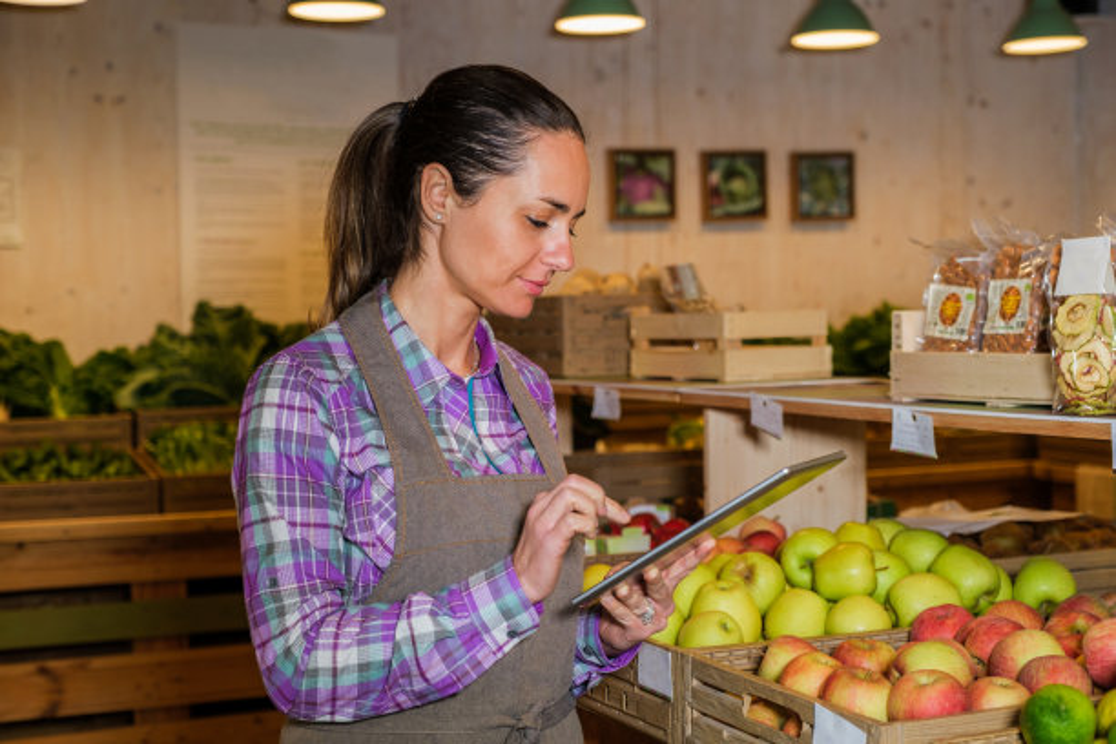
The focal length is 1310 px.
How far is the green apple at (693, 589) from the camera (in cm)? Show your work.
Edges: (709, 567), (676, 610)
Real span ≈ 10.2 cm
Span in pixels = √((709 − 676)² + (610 − 567)²) = 54 px
Distance from the camera = focal length × real span / span in pixels = 1310 × 10.2 / 54 = 247.4 cm
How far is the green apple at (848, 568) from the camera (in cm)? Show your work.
Edges: (812, 572), (876, 572)
Real span ≈ 11.5 cm
Span in pixels = 876 − 812 = 64 px
Distance from the camera = focal length × real span / span in pixels = 1310 × 11.5 / 64 = 235.4 cm
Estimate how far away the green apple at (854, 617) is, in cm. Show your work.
Edges: (825, 622), (891, 616)
Real span ≈ 11.4 cm
Span in pixels = √((891 − 825)² + (622 − 616)²) = 66 px
Distance from the camera = focal length × real span / span in pixels = 1310 × 11.4 / 66 = 226.3 cm
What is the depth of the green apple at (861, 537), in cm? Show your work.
Edges: (834, 532), (886, 544)
Real span ≈ 10.5 cm
Span in pixels = √((886 − 834)² + (544 − 532)²) = 53 px
Distance from the camera = focal length × real span / span in pixels = 1310 × 10.5 / 53 = 259.5 cm
